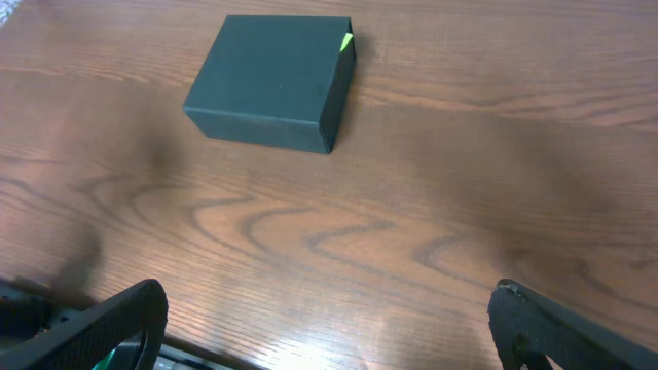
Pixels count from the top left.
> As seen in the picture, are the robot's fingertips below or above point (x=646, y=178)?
below
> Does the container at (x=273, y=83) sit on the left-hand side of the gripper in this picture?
yes
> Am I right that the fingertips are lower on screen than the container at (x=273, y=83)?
yes
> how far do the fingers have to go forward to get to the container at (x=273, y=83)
388 mm
